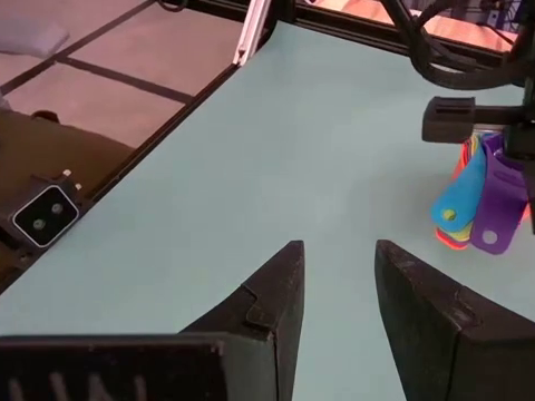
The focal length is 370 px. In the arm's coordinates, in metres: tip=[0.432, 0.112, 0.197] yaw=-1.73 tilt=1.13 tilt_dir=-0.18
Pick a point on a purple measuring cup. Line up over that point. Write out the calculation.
Purple measuring cup: pixel (505, 196)
Where the gripper would land: below the picture
Offset right in the picture ~ 0.143 m
Offset up in the picture ~ 0.136 m
Picture right, in the arm's axes = (cos(yaw), sin(yaw)) = (cos(-1.73), sin(-1.73)) = (-0.159, -0.987)
Picture up, in the arm's axes = (-sin(yaw), cos(yaw)) = (0.987, -0.159)
Move = offset right * picture right + offset up * picture up = 0.143 * (-0.159, -0.987) + 0.136 * (0.987, -0.159) = (0.111, -0.163) m
Goal = tip + move = (0.432, 0.112) + (0.111, -0.163) = (0.543, -0.051) m
Length of the move = sqrt(0.111**2 + (-0.163)**2) = 0.197 m
Lined up to begin with (within 0.02 m)? 0.197 >= 0.02, so no
